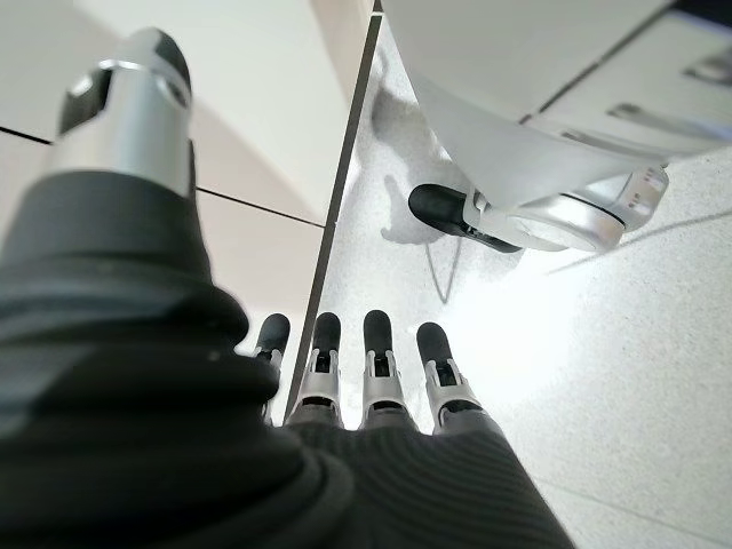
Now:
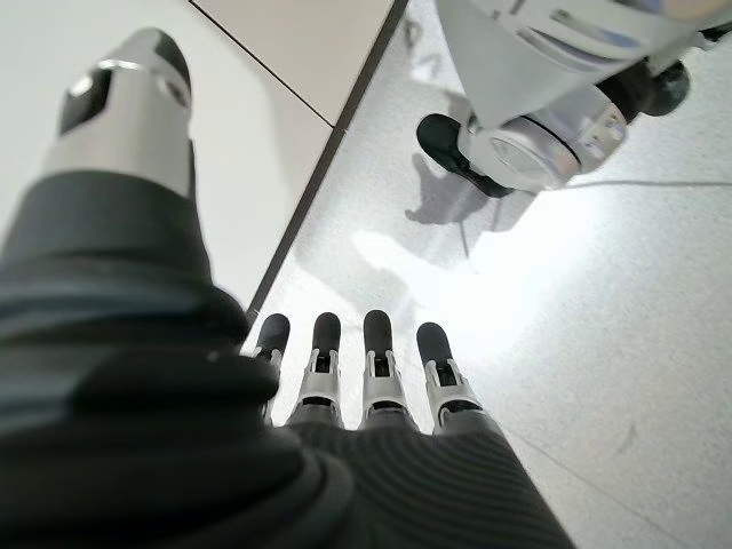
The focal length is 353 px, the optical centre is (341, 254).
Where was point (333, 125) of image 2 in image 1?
[324, 225]
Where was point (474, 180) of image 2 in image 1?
[483, 241]
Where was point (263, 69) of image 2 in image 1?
[249, 203]
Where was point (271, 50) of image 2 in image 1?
[253, 184]
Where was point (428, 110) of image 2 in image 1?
[414, 183]
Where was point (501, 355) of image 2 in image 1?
[576, 421]
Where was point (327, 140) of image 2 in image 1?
[321, 241]
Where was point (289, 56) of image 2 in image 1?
[271, 181]
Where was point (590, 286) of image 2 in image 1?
[642, 320]
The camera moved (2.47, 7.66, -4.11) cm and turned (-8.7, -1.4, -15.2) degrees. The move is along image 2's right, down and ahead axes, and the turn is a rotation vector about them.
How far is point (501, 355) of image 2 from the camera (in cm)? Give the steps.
Same point in image 1: (576, 421)
Lens distortion: too large to triangulate
Depth: about 60.5 cm
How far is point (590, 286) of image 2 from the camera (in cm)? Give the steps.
Same point in image 1: (642, 320)
Lens distortion: too large to triangulate
Depth: about 57.2 cm
